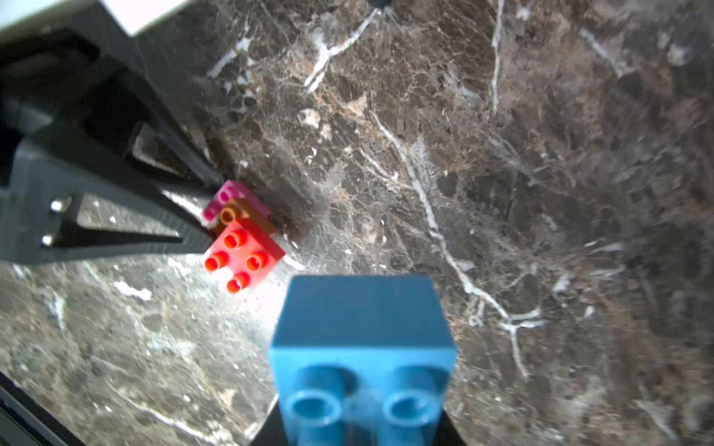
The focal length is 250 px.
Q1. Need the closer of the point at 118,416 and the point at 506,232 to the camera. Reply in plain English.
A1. the point at 506,232

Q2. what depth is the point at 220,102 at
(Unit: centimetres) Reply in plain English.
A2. I'd estimate 18.6 cm.

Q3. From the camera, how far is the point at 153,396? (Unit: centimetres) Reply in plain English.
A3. Maybe 21.6 cm.

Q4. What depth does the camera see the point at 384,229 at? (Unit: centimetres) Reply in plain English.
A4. About 19.3 cm from the camera.

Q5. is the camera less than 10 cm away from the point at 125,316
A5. No.

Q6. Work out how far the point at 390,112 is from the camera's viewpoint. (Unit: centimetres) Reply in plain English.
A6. About 18.3 cm from the camera.

